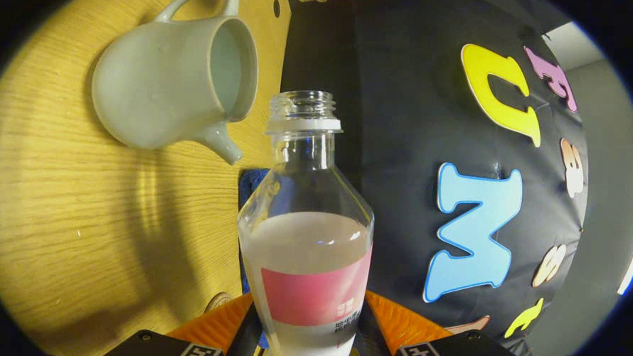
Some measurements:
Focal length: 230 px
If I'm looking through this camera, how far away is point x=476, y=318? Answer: 42.9 cm from the camera.
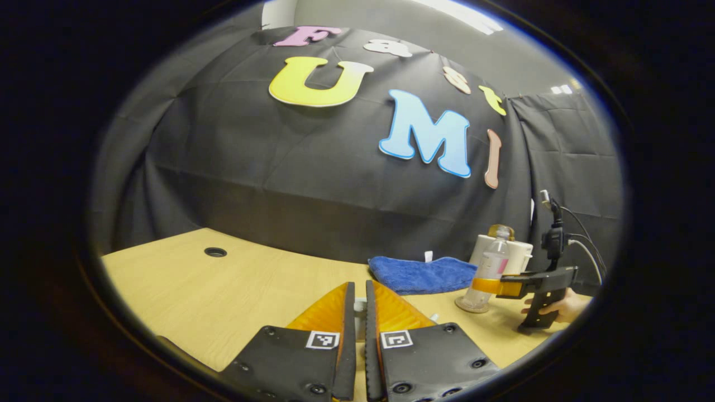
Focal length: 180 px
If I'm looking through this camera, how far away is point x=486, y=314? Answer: 23.4 cm from the camera.
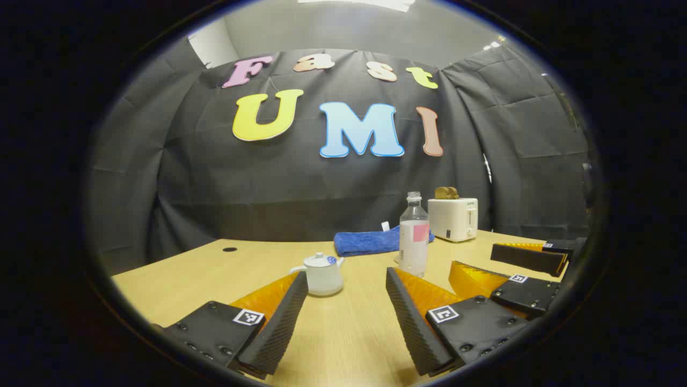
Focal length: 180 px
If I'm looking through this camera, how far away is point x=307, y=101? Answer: 70.1 cm from the camera.
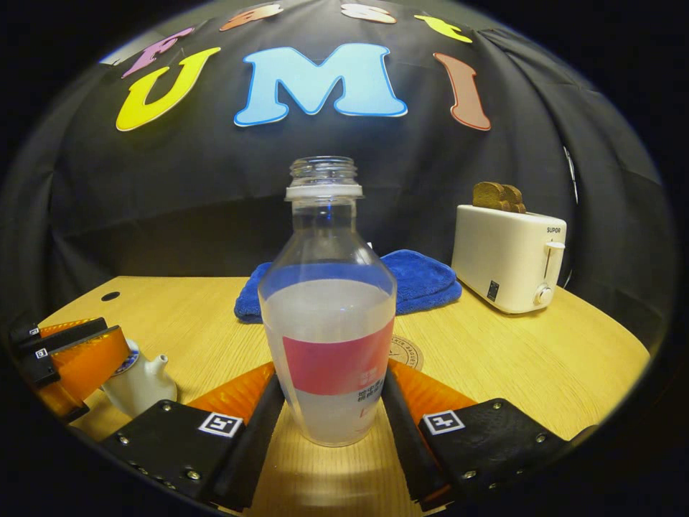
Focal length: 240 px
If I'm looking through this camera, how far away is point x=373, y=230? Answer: 44.4 cm from the camera.
